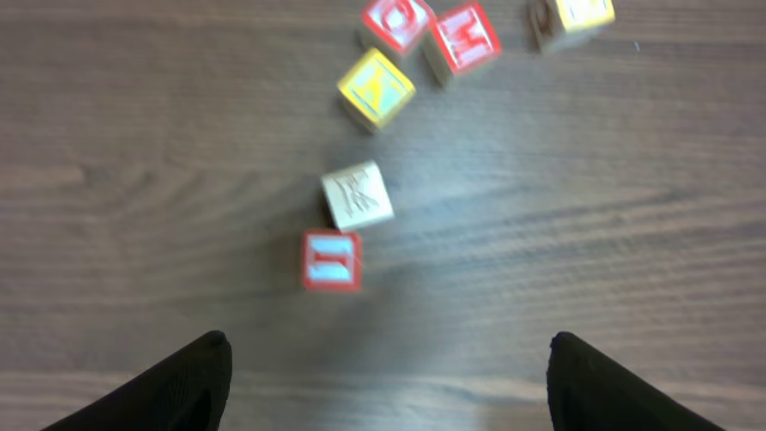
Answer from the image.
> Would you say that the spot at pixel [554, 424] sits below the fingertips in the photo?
Yes.
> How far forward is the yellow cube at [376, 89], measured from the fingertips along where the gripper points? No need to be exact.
That'd be 14cm.
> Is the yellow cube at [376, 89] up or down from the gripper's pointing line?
The gripper should go up.
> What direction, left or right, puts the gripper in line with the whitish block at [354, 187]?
I'd say left.
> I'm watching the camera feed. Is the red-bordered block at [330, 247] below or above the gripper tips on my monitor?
The red-bordered block at [330, 247] appears above the gripper tips in the 2D image.
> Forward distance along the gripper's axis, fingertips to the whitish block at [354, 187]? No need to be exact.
Roughly 12cm ahead of the tips.
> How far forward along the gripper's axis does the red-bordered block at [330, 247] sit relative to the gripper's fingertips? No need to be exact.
10cm more.
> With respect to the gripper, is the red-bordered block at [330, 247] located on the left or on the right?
I'd say left.
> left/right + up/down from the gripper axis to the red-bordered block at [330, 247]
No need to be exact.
You'd move 3cm left and 3cm down.
